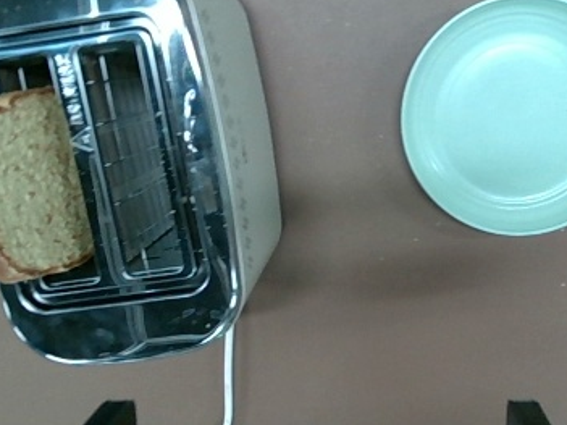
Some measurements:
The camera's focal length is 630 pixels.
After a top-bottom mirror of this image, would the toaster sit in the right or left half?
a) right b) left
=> b)
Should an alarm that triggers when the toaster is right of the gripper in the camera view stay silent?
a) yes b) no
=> a)
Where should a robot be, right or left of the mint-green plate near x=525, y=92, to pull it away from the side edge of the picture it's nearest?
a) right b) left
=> b)
